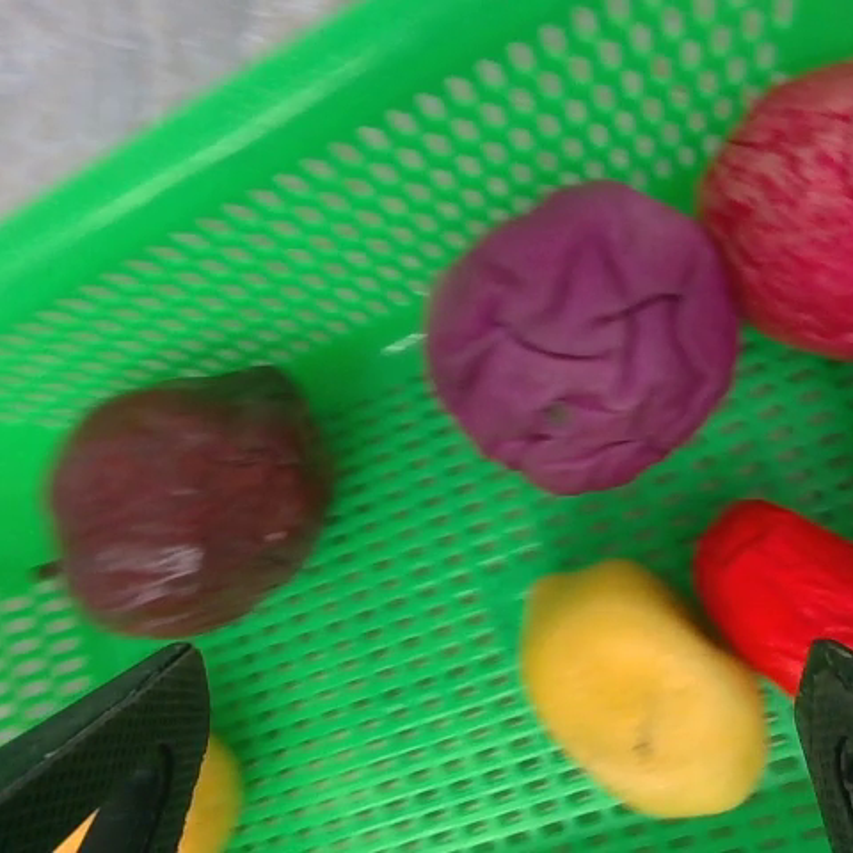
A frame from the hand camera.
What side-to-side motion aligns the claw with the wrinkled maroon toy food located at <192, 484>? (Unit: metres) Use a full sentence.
Laterally, the wrinkled maroon toy food located at <192, 484> lies away from the gripper tips by 0.077 m to the left.

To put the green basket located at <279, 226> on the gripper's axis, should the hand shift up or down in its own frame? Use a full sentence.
For pointing at the green basket located at <279, 226>, the required vertical shift in the end effector's frame is up.

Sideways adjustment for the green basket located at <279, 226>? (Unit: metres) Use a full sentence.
The lateral shift required before the jaws line up with the green basket located at <279, 226> is 0.055 m to the left.

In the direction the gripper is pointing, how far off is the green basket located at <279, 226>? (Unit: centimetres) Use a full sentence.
The along-axis distance from the fingertips to the green basket located at <279, 226> works out to 10.6 cm.

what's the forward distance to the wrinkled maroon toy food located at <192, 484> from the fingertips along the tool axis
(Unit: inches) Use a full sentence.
Along the gripper's pointing direction, the wrinkled maroon toy food located at <192, 484> lies ahead of the fingertips by 3.2 in.

